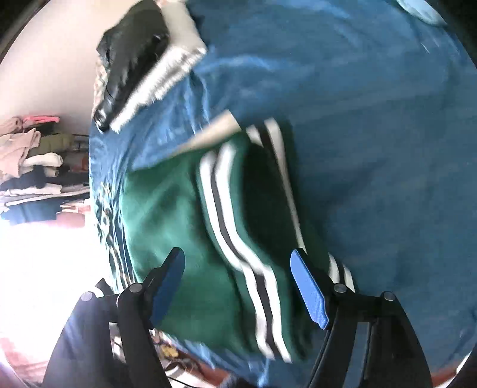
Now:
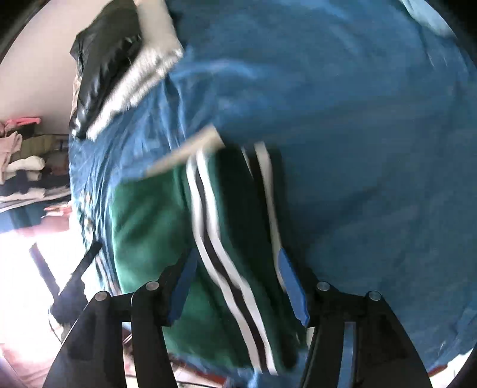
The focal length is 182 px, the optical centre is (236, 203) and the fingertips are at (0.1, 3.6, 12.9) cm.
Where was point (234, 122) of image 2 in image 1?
[252, 108]
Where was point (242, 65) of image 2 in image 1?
[260, 59]
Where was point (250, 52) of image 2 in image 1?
[266, 49]
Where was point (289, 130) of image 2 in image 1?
[302, 112]
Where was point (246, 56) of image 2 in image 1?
[263, 52]
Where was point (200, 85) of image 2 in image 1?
[223, 77]
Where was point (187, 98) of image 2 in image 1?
[212, 88]
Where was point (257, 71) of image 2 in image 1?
[273, 64]
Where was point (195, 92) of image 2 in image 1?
[218, 84]
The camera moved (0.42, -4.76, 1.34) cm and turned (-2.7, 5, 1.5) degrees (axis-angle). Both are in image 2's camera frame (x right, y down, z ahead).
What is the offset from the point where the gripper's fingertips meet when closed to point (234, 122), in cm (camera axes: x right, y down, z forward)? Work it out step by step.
Same point in image 1: (252, 108)
Lens distortion: too large to triangulate
Depth by eye: about 22.8 cm
Right of the camera: about -0.3 cm
Down from the camera: about -10.8 cm
Offset = (right, down, depth) - fingertips = (-0.3, -10.8, 22.8) - (0.1, 3.6, 12.9) = (-0.4, -14.4, 9.9) cm
Would closing now pinch that exact spot? no
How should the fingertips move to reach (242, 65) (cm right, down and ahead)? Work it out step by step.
Same point in image 1: (260, 59)
Lens distortion: too large to triangulate
Depth by eye: about 20.7 cm
Right of the camera: about 0.9 cm
Down from the camera: about -19.8 cm
Offset = (right, down, depth) - fingertips = (0.9, -19.8, 20.7) - (0.1, 3.6, 12.9) = (0.8, -23.4, 7.8) cm
Would closing now pinch that exact spot? no
